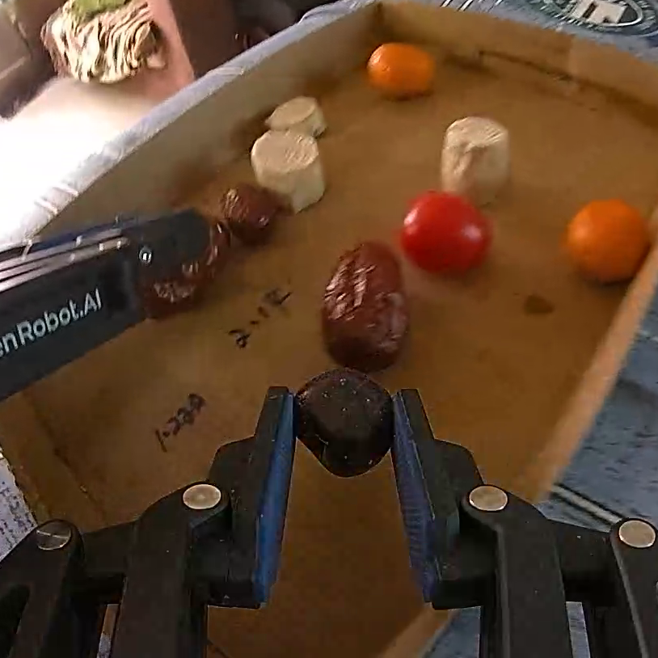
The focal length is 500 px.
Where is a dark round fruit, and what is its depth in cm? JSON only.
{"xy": [347, 432], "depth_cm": 11.0}
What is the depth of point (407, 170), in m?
0.219
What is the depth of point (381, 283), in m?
0.153
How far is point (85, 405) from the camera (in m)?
0.169
